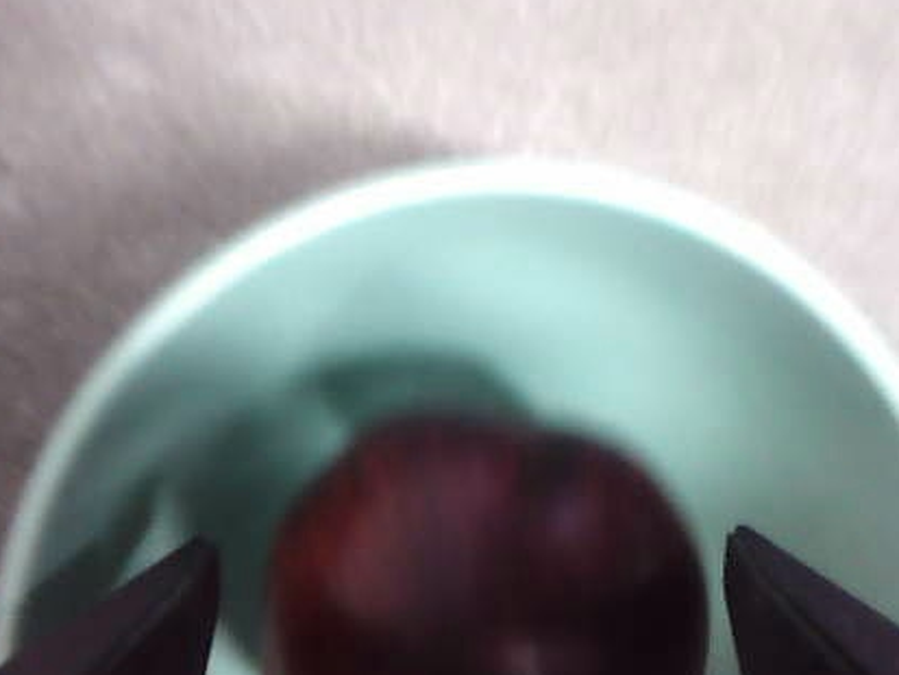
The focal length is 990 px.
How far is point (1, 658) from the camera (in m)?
0.11
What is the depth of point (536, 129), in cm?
18.5
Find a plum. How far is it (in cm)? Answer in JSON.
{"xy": [493, 617], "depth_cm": 11.7}
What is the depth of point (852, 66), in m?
0.20
